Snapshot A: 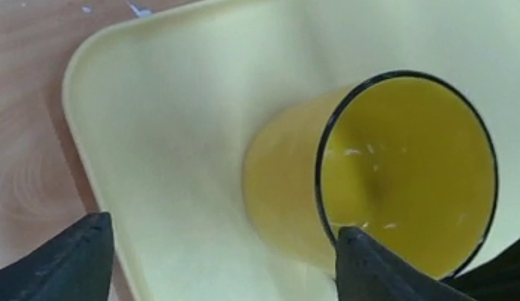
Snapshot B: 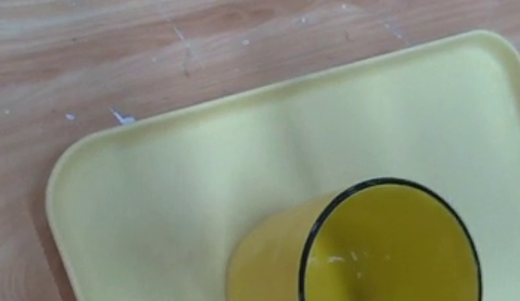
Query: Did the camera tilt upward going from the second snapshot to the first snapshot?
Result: no
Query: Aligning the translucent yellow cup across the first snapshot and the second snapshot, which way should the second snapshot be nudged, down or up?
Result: up
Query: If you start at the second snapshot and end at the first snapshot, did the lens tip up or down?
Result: down
